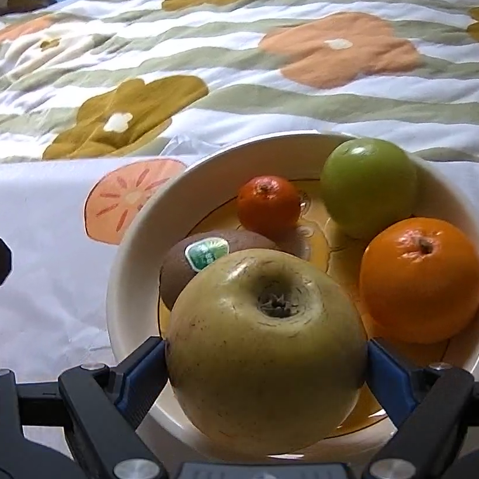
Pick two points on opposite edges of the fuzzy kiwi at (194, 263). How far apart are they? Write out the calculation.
Real size ≈ 5.3 cm
Opposite edges: (159, 284), (251, 231)
Size in pixels = sqrt((251 - 159)^2 + (284 - 231)^2) = 106 px
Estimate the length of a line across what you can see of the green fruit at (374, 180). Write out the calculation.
Real size ≈ 5.3 cm
Opposite edges: (326, 208), (412, 159)
Size in pixels = sqrt((412 - 326)^2 + (208 - 159)^2) = 99 px
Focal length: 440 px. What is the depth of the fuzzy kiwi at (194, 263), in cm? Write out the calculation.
Distance from the camera = focal length * real size / size in pixels = 440 * 5.3 / 106 = 22.0 cm
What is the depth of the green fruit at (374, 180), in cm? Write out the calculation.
Distance from the camera = focal length * real size / size in pixels = 440 * 5.3 / 99 = 23.6 cm
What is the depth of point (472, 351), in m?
0.171
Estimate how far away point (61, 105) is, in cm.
75.3
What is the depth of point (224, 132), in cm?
59.3
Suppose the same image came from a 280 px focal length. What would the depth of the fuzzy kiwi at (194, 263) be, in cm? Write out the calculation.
Distance from the camera = focal length * real size / size in pixels = 280 * 5.3 / 106 = 14.0 cm
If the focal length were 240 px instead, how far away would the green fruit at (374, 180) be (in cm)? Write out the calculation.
Distance from the camera = focal length * real size / size in pixels = 240 * 5.3 / 99 = 12.8 cm
